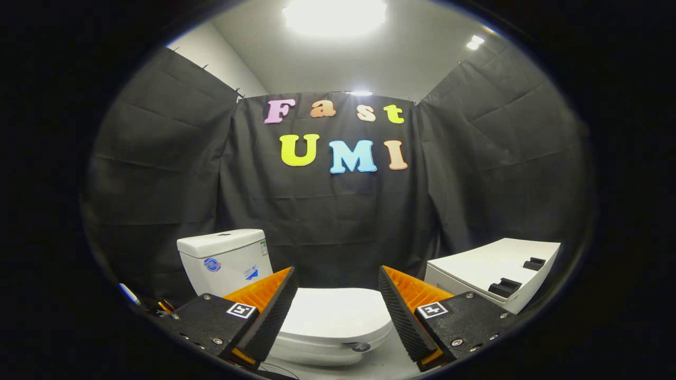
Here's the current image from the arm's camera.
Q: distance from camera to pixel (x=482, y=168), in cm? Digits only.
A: 77.5
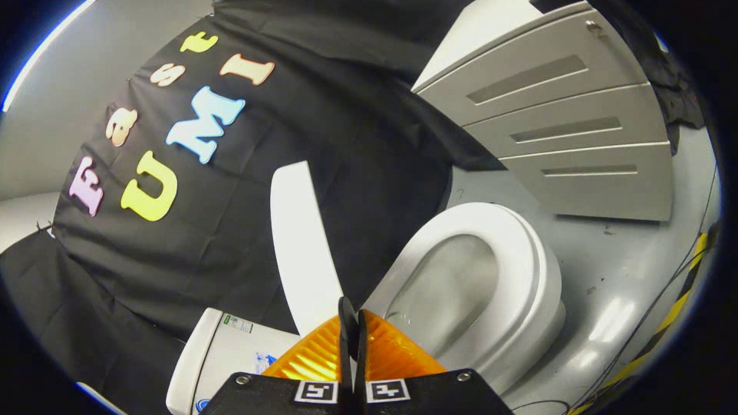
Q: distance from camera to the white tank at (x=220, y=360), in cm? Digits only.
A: 27.9
